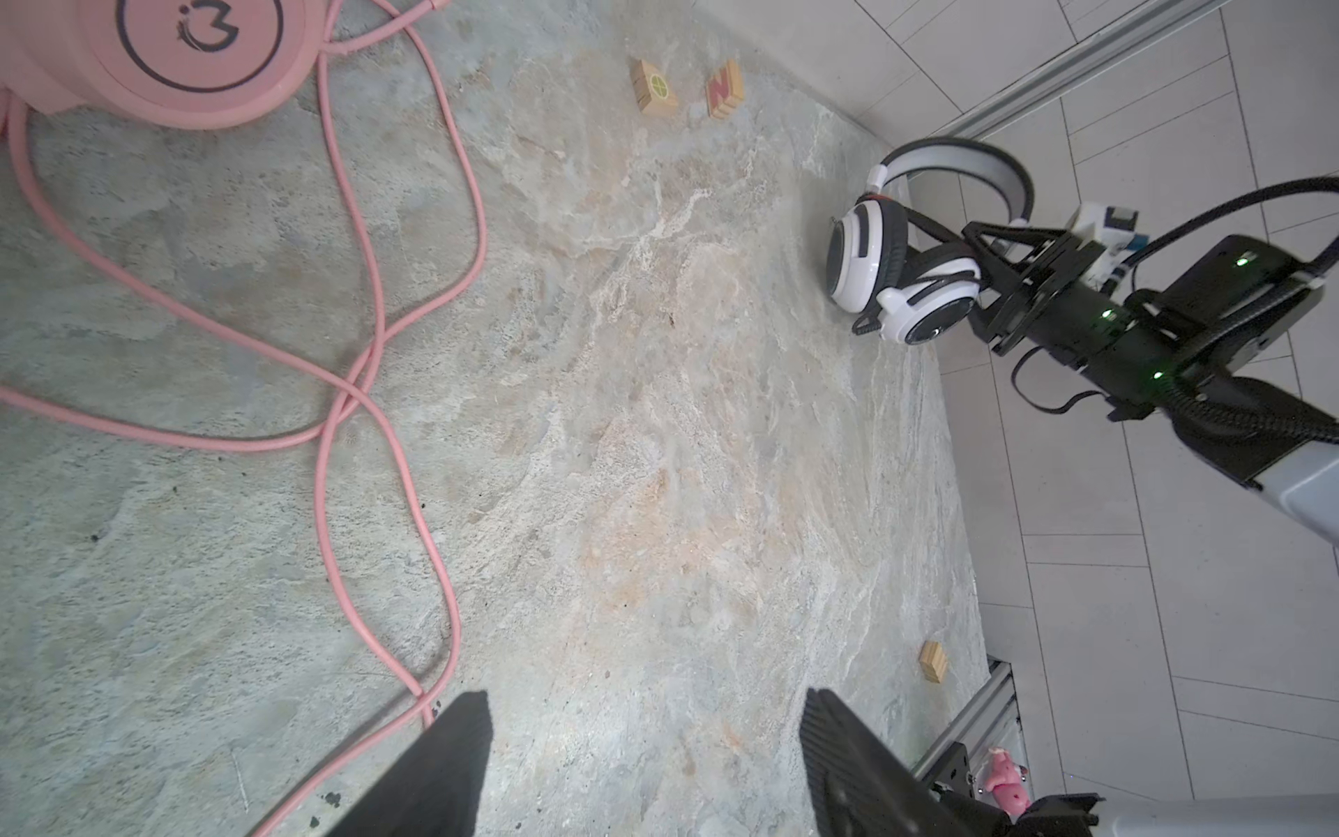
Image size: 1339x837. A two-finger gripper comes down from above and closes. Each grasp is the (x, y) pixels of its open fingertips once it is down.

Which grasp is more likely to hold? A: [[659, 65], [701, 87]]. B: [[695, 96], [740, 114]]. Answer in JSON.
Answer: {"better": "B", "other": "misses"}

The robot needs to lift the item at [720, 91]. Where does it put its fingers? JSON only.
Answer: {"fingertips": [[708, 66], [725, 130]]}

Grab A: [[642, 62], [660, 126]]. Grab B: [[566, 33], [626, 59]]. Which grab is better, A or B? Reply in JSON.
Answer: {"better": "A", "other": "misses"}

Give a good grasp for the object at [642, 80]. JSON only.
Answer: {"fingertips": [[625, 55], [676, 130]]}

